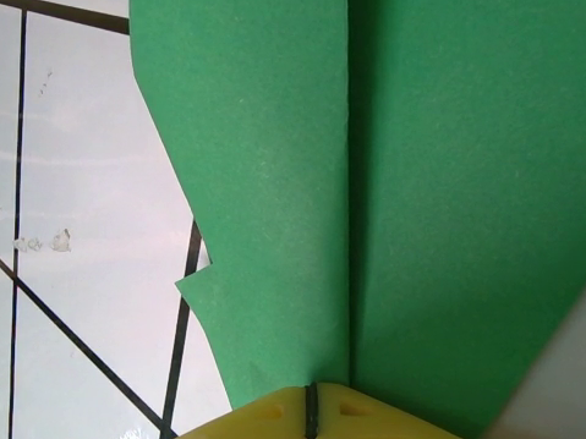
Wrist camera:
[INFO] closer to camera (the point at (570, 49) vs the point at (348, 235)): the point at (570, 49)
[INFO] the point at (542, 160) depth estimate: 6.3cm
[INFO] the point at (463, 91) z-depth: 6.8cm
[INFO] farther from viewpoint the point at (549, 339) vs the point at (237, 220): the point at (237, 220)
